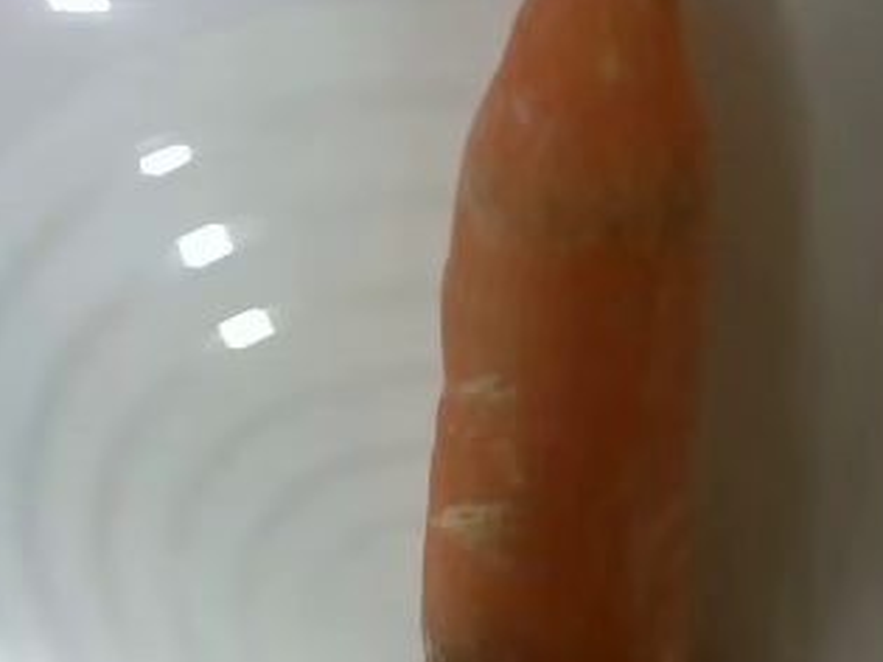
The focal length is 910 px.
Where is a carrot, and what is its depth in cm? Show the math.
Location: (556, 551)
Opposite edges: (439, 442), (691, 450)
Apparent size = √((691 - 439)² + (450 - 442)²) = 252 px
Actual size ≈ 1.9 cm
Depth = focal length · actual size / apparent size = 910 · 1.9 / 252 = 6.9 cm
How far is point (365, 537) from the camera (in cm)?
8.2
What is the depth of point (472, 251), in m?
0.065
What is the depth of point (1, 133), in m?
0.066
